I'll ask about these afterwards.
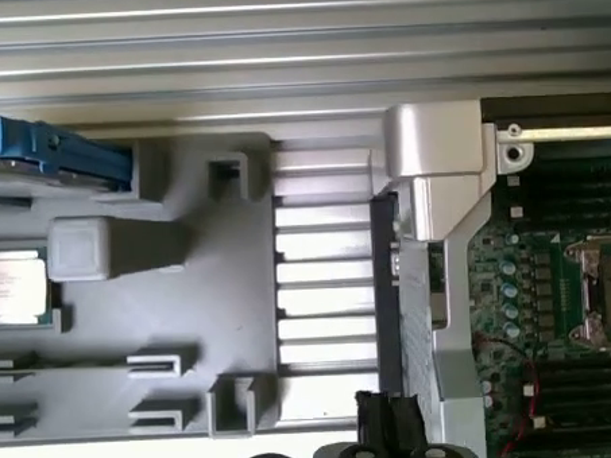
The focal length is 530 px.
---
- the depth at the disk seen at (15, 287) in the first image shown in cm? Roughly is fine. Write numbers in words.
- Thirty-seven centimetres
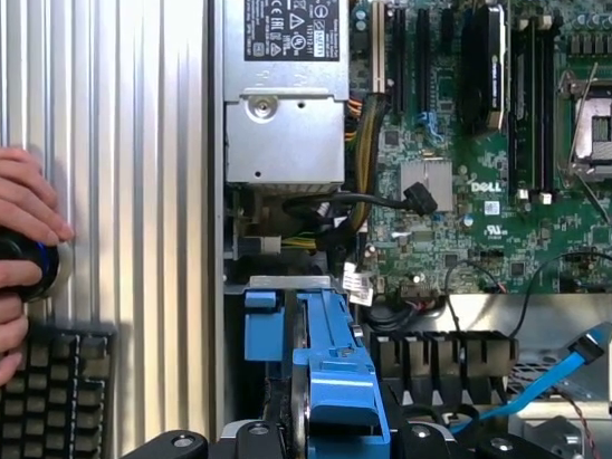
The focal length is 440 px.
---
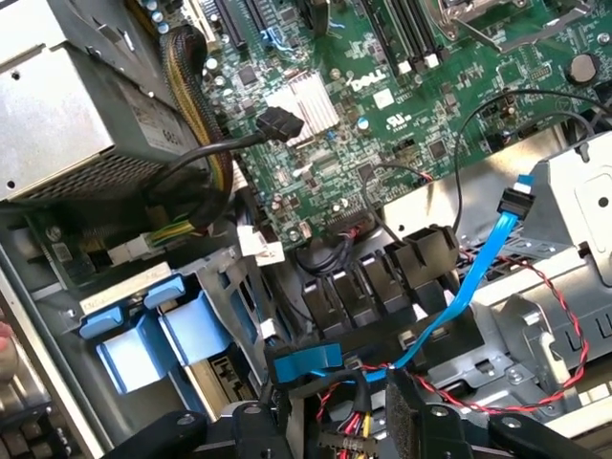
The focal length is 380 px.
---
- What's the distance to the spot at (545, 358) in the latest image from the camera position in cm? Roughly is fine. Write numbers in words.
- Seventeen centimetres
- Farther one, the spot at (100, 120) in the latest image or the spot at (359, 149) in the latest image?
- The spot at (359, 149) in the latest image
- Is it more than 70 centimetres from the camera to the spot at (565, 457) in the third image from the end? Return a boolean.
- False
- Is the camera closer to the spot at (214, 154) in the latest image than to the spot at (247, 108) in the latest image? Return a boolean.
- True
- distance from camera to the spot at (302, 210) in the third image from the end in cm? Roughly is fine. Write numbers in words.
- Thirty-eight centimetres
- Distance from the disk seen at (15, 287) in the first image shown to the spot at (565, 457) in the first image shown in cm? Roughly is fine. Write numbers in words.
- Thirty-nine centimetres
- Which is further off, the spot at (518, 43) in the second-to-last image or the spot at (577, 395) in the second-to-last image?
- The spot at (518, 43) in the second-to-last image
